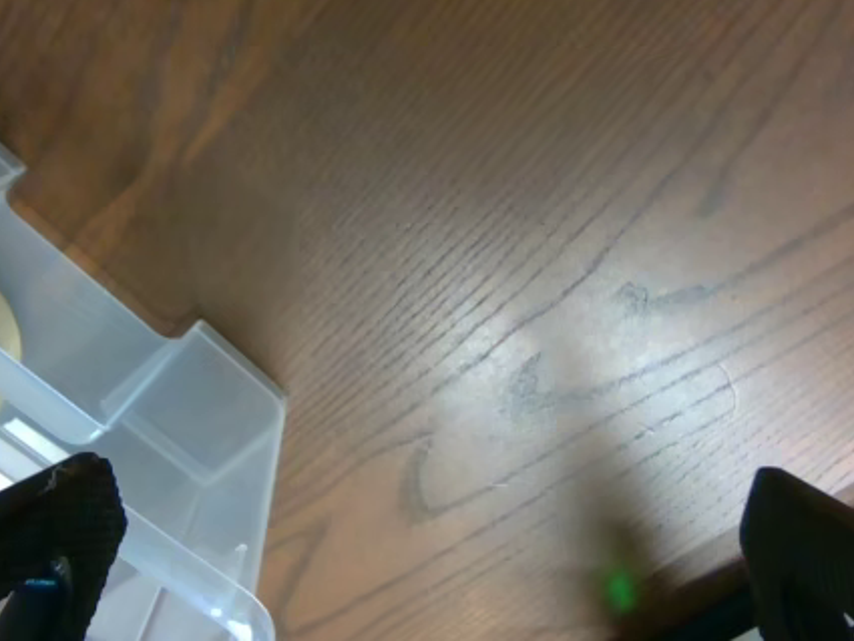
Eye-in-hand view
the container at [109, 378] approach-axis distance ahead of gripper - 8.2in
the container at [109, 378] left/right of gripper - left
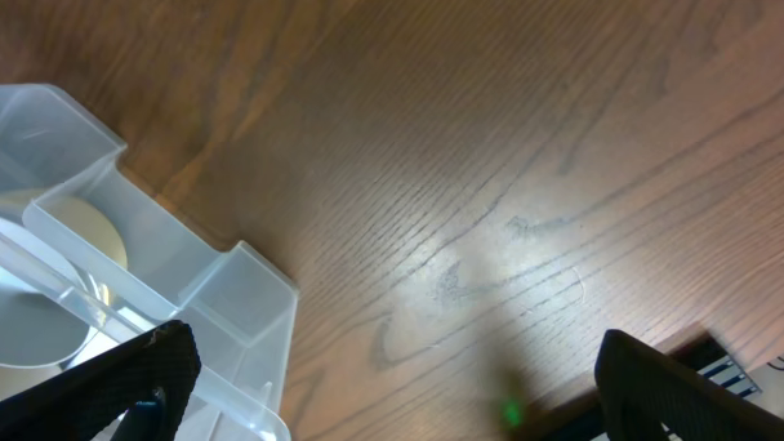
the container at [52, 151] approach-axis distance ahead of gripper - 8.1in
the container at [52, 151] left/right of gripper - left
